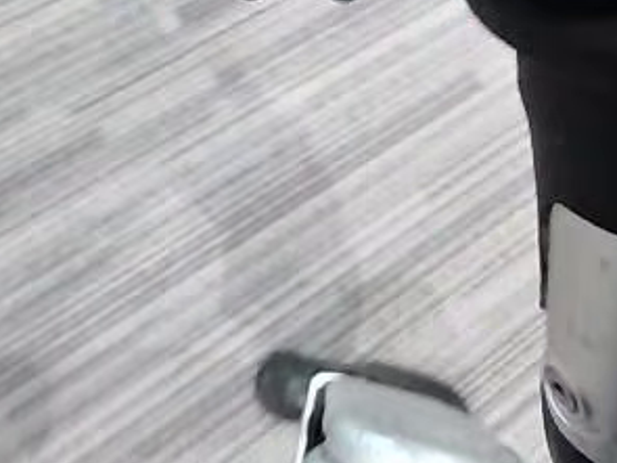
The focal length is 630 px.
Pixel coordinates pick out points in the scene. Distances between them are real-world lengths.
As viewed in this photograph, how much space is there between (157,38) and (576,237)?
1.681 ft

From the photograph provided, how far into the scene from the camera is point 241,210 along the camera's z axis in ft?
1.80

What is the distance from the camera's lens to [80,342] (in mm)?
527

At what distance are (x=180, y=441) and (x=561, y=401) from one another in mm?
485

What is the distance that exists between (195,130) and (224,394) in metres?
0.22

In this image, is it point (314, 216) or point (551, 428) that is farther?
point (314, 216)

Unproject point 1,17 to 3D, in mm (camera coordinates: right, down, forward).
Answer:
(-253, -176, 506)

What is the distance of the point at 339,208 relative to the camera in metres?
0.57

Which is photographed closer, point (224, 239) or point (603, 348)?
point (603, 348)

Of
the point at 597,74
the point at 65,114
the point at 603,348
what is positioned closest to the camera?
the point at 597,74

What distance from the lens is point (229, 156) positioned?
54.7 cm

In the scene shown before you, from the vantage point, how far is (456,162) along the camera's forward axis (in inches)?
23.21

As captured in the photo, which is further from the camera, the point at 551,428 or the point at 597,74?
the point at 551,428

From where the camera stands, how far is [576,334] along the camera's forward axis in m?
0.09

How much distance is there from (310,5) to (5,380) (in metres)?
0.40

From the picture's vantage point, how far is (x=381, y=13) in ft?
1.91

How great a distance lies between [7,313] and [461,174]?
0.41m

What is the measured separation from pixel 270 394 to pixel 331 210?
0.16 m

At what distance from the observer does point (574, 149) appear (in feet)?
0.23

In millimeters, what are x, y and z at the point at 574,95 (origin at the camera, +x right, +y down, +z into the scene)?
(28, -14, 64)

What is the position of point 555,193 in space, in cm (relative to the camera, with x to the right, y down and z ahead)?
(3.0, -0.5, 7.6)

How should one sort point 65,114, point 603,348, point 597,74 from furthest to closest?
point 65,114, point 603,348, point 597,74

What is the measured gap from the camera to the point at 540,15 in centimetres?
6.1
